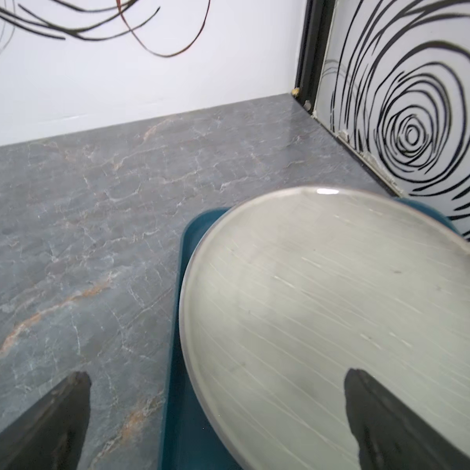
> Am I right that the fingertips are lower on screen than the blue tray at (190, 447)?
No.
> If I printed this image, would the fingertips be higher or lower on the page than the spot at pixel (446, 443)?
In the image, the fingertips appear higher than the spot at pixel (446, 443).
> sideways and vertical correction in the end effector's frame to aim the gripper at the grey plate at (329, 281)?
The alignment correction needed for the grey plate at (329, 281) in the tool frame is 7.9 cm right and 2.6 cm down.
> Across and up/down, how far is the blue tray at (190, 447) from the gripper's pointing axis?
In the gripper frame, pointing the fingers straight at the blue tray at (190, 447) calls for a shift of 1.6 cm left and 7.2 cm down.
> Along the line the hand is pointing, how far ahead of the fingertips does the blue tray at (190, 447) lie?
I'd say 1.6 cm.
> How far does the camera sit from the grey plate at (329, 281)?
The grey plate at (329, 281) sits about 19.1 cm away.
